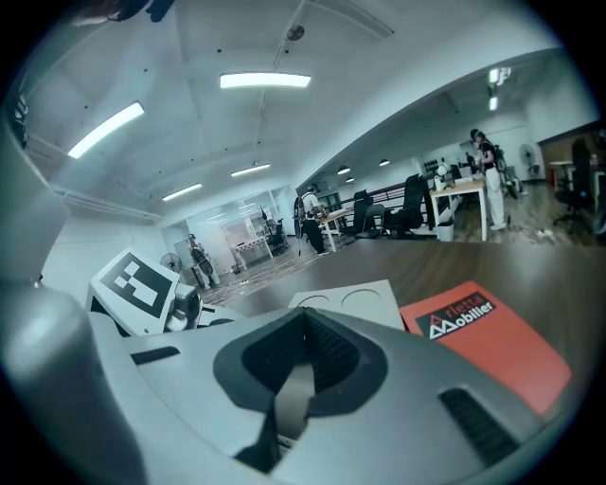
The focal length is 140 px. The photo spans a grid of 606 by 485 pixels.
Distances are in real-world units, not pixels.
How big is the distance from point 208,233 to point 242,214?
4.387 feet

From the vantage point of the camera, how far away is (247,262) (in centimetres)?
464.3

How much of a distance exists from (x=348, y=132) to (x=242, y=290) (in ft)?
12.403

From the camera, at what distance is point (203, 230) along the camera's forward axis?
13.837 feet

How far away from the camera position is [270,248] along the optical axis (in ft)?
16.133

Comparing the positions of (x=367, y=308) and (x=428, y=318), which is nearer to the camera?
(x=428, y=318)

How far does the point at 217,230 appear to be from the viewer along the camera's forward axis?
4.377 meters

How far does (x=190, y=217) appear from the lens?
405.0 cm

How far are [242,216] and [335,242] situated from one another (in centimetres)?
324.2

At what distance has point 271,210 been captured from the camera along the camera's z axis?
4989 millimetres

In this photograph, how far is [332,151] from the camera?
3.000 meters

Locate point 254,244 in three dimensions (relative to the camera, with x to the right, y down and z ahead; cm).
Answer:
(-156.4, 13.4, 422.3)

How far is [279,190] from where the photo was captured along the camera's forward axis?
5.117 meters

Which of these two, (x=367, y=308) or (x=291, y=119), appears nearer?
(x=367, y=308)

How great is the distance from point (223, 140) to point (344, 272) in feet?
14.037

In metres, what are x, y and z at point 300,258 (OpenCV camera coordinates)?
(-0.112, 0.419, 3.366)

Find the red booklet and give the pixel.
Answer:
(492, 346)

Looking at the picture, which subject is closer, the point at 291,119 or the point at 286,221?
the point at 291,119
